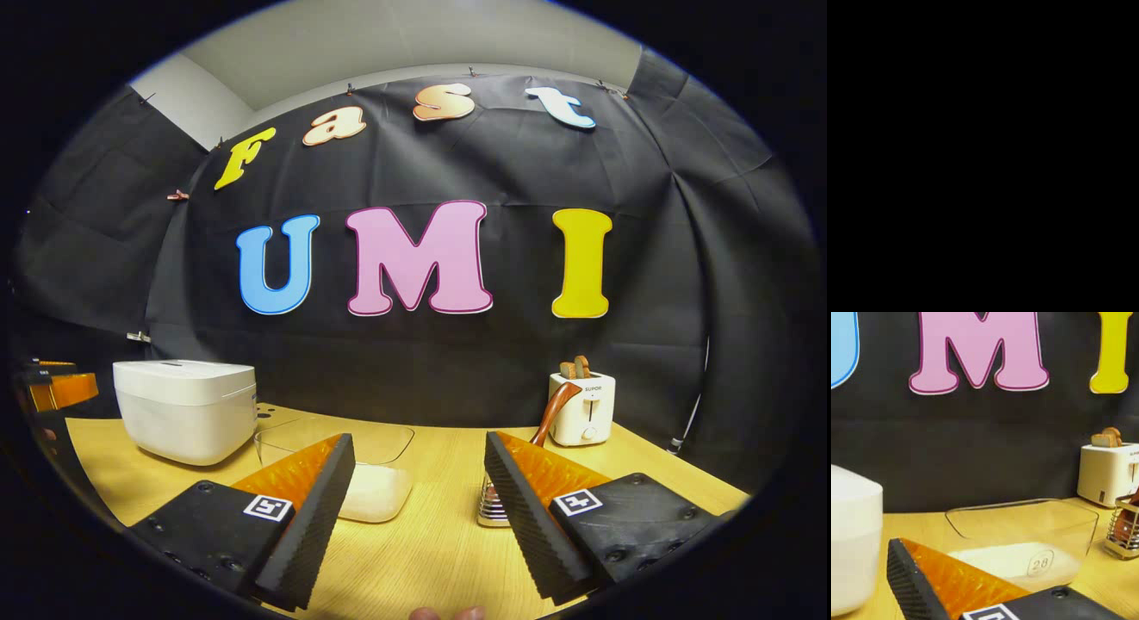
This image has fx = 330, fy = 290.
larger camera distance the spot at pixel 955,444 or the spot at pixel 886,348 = the spot at pixel 955,444
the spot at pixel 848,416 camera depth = 0.679 meters
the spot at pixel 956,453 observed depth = 0.808 meters
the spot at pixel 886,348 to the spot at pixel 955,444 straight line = 0.313 meters
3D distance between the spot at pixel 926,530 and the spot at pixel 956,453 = 0.229 meters
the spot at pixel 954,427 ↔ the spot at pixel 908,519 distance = 0.283 meters
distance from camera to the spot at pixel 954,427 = 0.781 meters
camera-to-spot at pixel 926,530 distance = 0.719 meters
